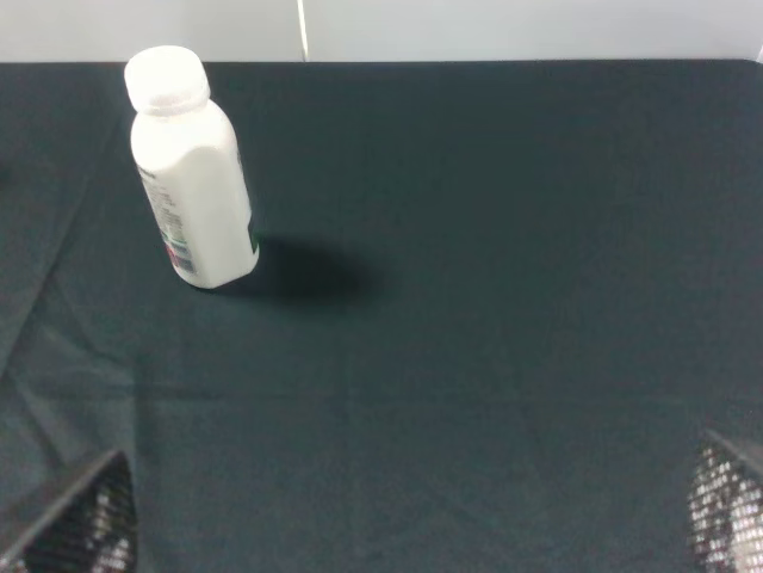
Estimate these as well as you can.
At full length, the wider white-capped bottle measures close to 153 millimeters.
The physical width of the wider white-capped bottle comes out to 56 millimeters.
